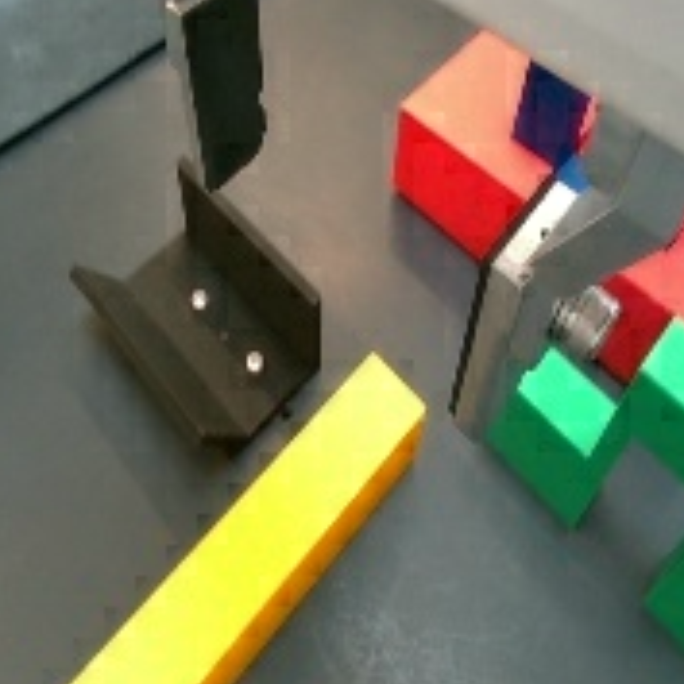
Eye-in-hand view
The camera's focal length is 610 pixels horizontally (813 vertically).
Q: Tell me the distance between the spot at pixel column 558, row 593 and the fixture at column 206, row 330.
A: 22.3 centimeters
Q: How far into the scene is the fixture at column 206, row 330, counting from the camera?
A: 36.2 centimeters
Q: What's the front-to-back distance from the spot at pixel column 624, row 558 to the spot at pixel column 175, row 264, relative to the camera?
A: 7.1 centimeters
